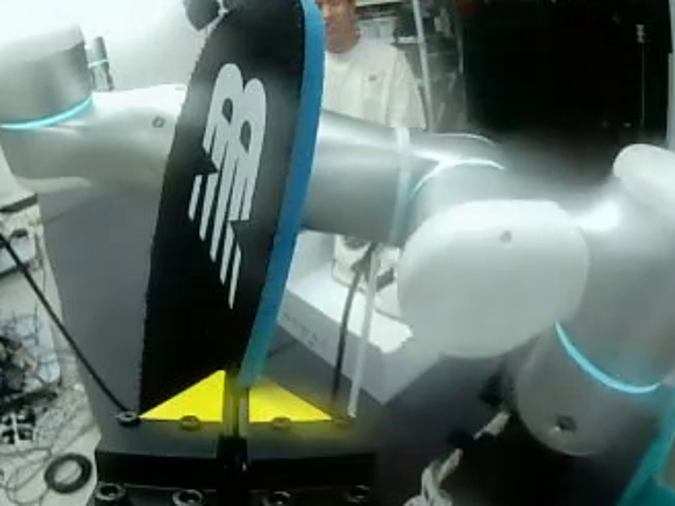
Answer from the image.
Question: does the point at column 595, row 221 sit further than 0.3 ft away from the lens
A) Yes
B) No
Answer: A

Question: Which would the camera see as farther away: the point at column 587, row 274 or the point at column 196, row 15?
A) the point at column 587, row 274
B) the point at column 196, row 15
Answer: B

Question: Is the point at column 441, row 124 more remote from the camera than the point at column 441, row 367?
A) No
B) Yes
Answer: B

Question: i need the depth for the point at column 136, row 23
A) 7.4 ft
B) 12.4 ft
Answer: B

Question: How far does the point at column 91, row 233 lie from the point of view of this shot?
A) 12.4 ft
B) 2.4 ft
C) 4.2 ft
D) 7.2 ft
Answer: C

